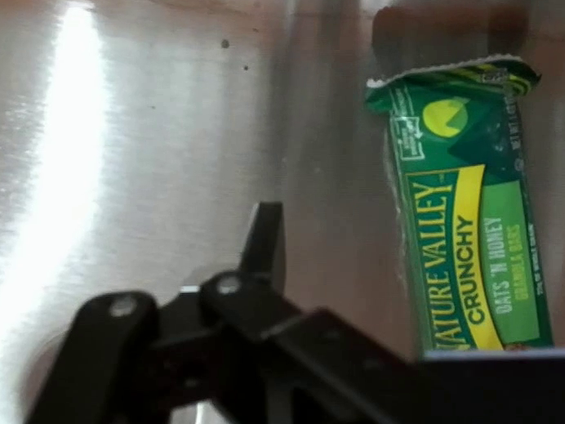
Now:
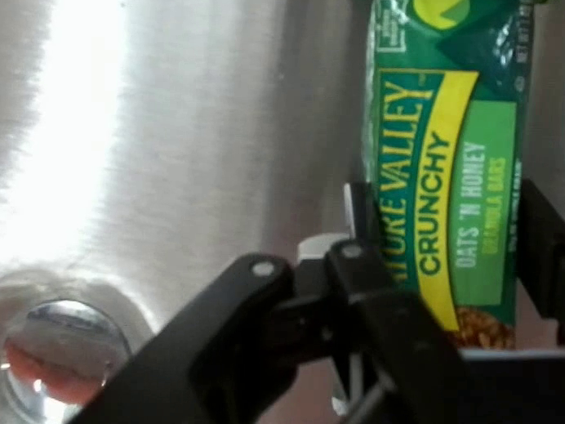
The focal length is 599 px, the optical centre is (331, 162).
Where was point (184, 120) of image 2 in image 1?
[204, 197]
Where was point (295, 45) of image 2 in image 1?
[292, 136]
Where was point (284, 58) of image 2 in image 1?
[284, 146]
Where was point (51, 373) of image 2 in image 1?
hidden
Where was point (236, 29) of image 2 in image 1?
[245, 124]
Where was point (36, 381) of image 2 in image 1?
hidden
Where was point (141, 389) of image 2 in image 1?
on the gripper
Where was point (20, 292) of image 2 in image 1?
hidden
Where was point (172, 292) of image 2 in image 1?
hidden
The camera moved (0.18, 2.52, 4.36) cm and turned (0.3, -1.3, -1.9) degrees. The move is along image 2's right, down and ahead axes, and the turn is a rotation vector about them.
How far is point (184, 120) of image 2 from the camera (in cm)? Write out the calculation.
In image 1: (204, 197)
Lens distortion: small
Without the rotation = (204, 197) rotated by (-0.3, 1.3, 1.9) degrees = (217, 196)
Parallax in y = 196 - 120 = 76 px
Pixels from centre = 196 - 162 = 34 px
Depth = (focal length · move down - pixels from centre · move ahead) / parallax = (599 · 2.52 - 34 · 4.36) / 76 = (1509.48 - 148.24) / 76 = 1361.24 / 76 = 17.9 cm
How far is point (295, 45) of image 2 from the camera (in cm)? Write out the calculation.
In image 1: (292, 136)
Lens distortion: small
Without the rotation = (292, 136) rotated by (-0.3, 1.3, 1.9) degrees = (306, 138)
Parallax in y = 138 - 45 = 93 px
Pixels from centre = 138 - 162 = -24 px
Depth = (focal length · move down - pixels from centre · move ahead) / parallax = (599 · 2.52 - (-24) · 4.36) / 93 = (1509.48 - (-104.64)) / 93 = 1614.12 / 93 = 17.4 cm
